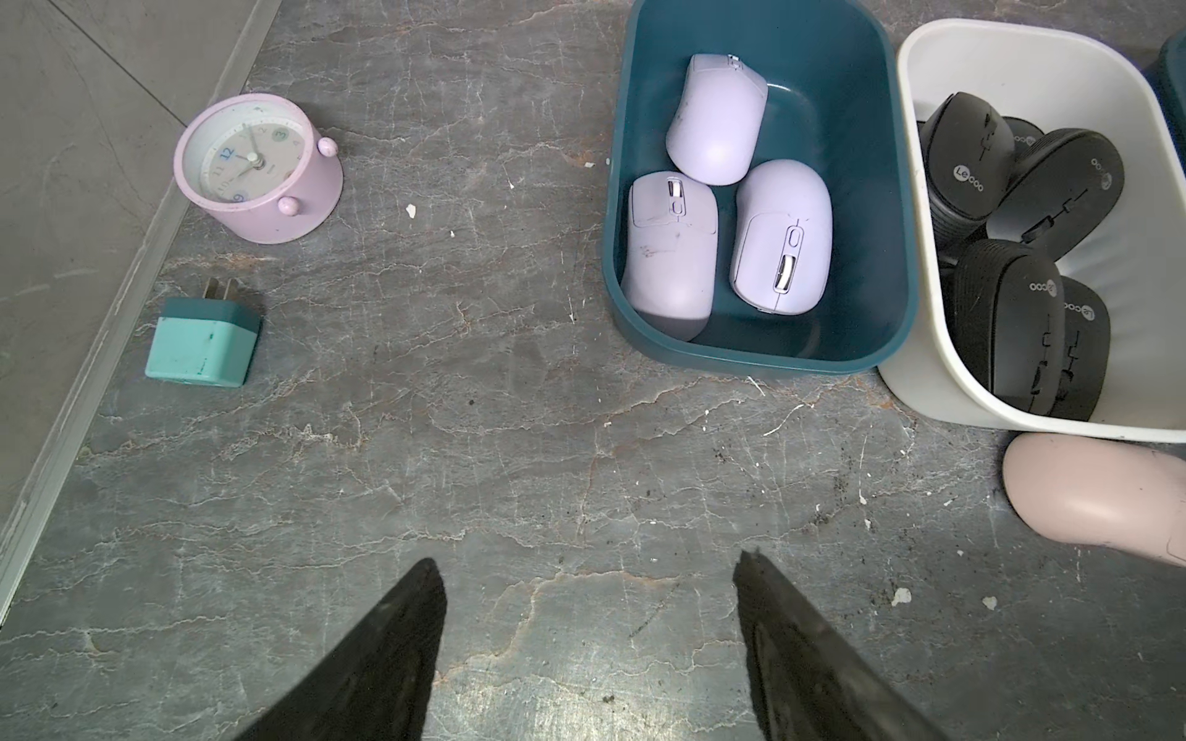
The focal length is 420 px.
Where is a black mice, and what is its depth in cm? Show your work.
Pixel: (965, 137)
Edge pixels: (959, 93), (979, 225)
Apparent size = sqrt((979 - 959)^2 + (225 - 93)^2) = 134 px
Physical size: about 8.2 cm
Distance from the camera = focal length * physical size / apparent size = 420 * 8.2 / 134 = 25.7 cm
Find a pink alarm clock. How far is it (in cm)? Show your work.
Pixel: (257, 168)
Edge pixels: (221, 221), (302, 111)
Apparent size = sqrt((302 - 221)^2 + (221 - 111)^2) = 137 px
Physical size: about 8.2 cm
Distance from the camera = focal length * physical size / apparent size = 420 * 8.2 / 137 = 25.1 cm
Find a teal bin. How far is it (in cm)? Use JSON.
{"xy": [813, 44], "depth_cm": 28.8}
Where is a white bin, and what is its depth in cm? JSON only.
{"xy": [1052, 78], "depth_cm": 28.2}
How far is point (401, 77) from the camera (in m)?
0.320
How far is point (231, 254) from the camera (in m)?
0.277
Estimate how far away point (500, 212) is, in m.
0.292
